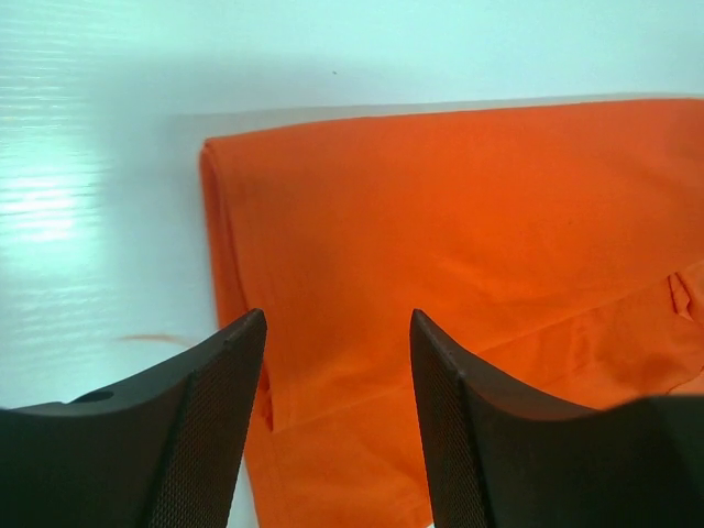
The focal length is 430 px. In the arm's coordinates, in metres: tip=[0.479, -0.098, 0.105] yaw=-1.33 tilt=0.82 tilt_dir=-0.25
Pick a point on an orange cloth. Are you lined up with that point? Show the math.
Orange cloth: at (541, 228)
Going straight down, the gripper lands at: (272, 276)
Offset right in the image: about 0.190 m
Offset up in the image: about 0.018 m
Image right, in the arm's axes = (cos(yaw), sin(yaw)) = (cos(-1.33), sin(-1.33)) = (0.238, -0.971)
Image up, in the arm's axes = (-sin(yaw), cos(yaw)) = (0.971, 0.238)
Move = offset right * image right + offset up * image up = 0.190 * (0.238, -0.971) + 0.018 * (0.971, 0.238) = (0.063, -0.180) m
Target = tip + move = (0.479, -0.098) + (0.063, -0.180) = (0.542, -0.278) m
Distance to move = sqrt(0.063^2 + (-0.180)^2) = 0.191 m
Lined up (within 0.02 m)? 0.191 >= 0.02, so no
